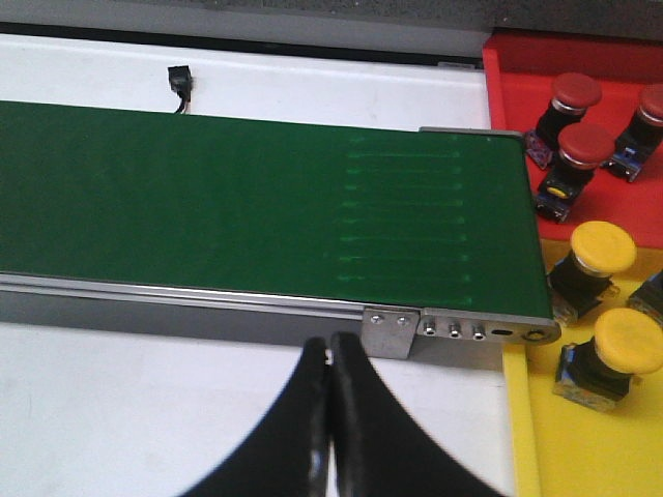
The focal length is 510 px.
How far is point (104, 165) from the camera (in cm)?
36.0
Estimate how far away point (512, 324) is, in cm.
29.4
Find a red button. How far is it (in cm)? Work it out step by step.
Pixel: (576, 90)
Edges: (553, 90), (601, 90)
Span in pixels = 601 − 553 = 48 px
Real span ≈ 3.6 cm
Distance = focal length × real span / span in pixels = 510 × 3.6 / 48 = 38.2 cm
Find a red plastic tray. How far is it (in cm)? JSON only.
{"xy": [523, 61], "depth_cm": 51.7}
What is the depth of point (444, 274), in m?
0.311
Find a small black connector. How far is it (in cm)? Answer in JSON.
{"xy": [180, 80], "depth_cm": 50.1}
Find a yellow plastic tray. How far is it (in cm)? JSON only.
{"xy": [574, 450], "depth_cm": 31.5}
